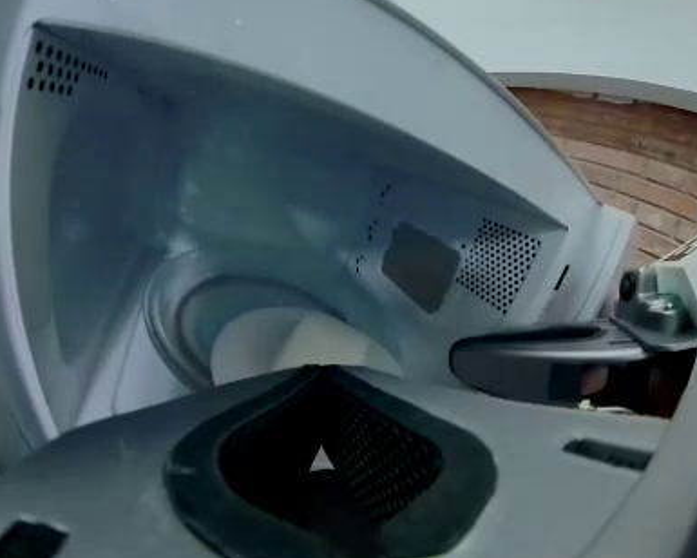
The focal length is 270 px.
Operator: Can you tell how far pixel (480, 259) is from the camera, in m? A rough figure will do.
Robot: 0.23 metres
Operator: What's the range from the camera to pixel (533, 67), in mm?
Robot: 583 millimetres
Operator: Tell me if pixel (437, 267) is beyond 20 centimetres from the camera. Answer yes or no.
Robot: Yes
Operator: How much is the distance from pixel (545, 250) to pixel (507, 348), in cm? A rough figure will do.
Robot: 10 centimetres
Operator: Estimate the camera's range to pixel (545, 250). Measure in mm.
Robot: 183 millimetres
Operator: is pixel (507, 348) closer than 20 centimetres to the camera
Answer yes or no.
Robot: Yes
